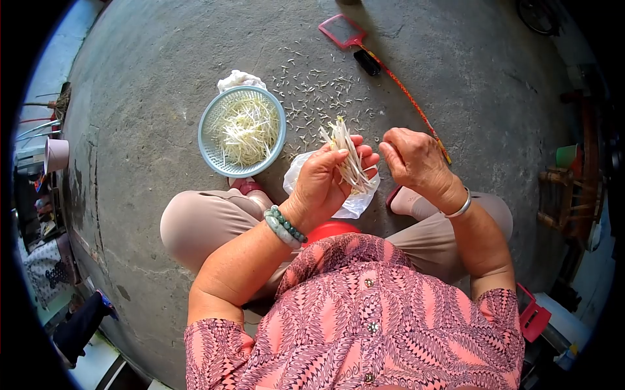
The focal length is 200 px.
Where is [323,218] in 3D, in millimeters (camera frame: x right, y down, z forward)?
(6, 39, 275)

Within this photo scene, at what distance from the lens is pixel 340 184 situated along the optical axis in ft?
0.956

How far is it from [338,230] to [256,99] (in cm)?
53.1

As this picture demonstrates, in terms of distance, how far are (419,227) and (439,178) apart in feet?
0.661

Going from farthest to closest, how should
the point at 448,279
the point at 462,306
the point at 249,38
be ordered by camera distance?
the point at 249,38
the point at 448,279
the point at 462,306

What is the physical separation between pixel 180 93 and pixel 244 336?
0.921 metres

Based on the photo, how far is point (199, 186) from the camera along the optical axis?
0.694 meters

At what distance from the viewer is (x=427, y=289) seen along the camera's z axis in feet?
0.690

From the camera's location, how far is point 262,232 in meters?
0.253

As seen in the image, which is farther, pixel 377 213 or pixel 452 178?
pixel 377 213

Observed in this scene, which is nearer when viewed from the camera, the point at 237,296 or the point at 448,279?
the point at 237,296

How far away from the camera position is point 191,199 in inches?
10.25

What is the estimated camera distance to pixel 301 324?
7.33 inches

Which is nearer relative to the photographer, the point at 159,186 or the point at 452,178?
the point at 452,178

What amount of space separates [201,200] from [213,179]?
1.550 ft

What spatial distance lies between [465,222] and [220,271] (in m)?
0.347

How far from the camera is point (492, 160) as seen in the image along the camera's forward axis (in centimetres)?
71.4

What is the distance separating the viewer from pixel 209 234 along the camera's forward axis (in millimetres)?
256

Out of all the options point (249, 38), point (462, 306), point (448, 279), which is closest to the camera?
point (462, 306)

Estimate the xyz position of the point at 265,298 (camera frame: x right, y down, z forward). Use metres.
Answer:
(-0.103, 0.205, 0.333)

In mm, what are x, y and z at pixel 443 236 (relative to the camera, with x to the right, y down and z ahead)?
(247, 92, 334)

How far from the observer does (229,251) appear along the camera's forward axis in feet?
0.804

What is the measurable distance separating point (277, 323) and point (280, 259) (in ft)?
0.314
